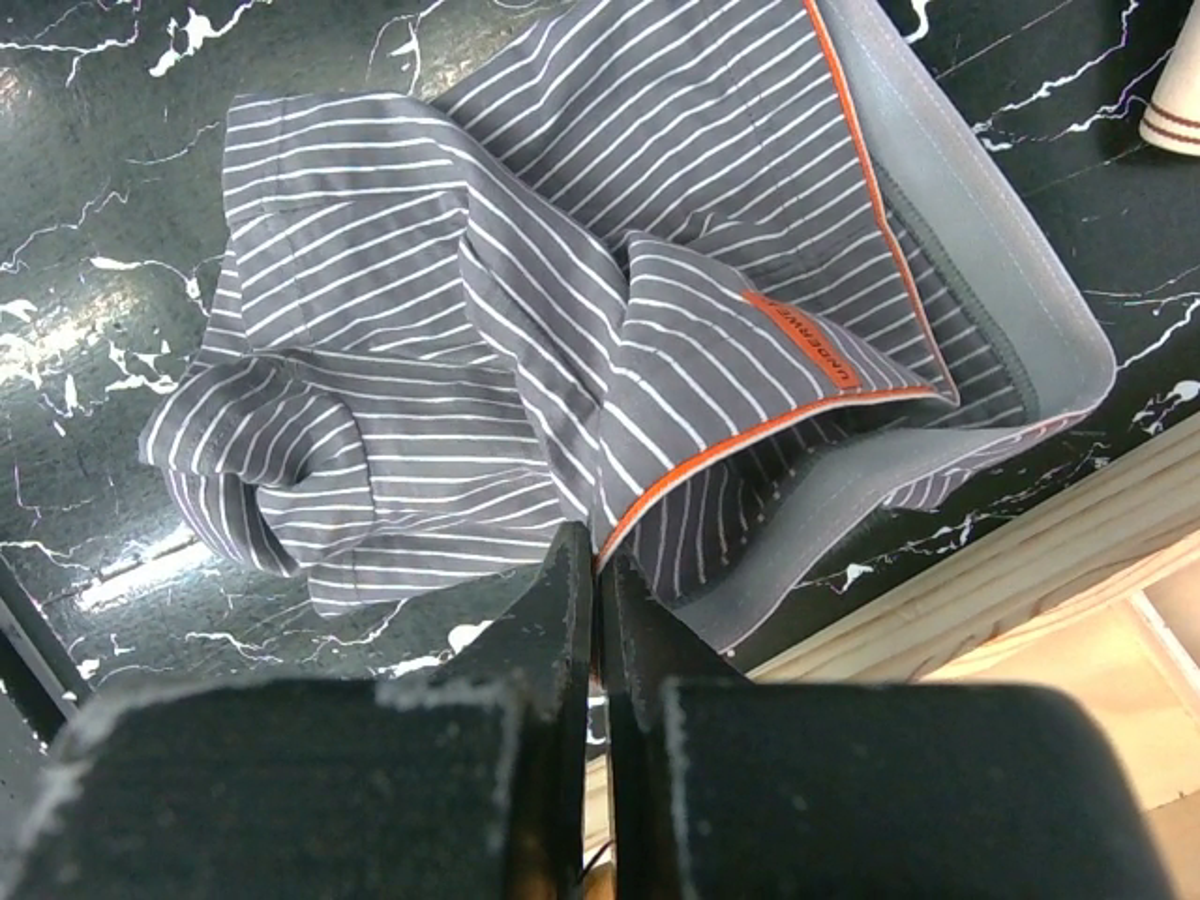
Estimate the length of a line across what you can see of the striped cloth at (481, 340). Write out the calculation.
Real span ≈ 21.9 cm
Edges: (143, 434), (904, 225)
Apparent span = √((904 - 143)² + (434 - 225)²) = 789 px
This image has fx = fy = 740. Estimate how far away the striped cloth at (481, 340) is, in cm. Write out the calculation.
Depth = focal length × real span / apparent span = 740 × 21.9 / 789 = 20.5 cm
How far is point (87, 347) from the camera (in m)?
0.263
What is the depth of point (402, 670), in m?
0.282
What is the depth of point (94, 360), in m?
0.264
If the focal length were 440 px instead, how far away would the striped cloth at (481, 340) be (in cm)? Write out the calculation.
Depth = focal length × real span / apparent span = 440 × 21.9 / 789 = 12.2 cm
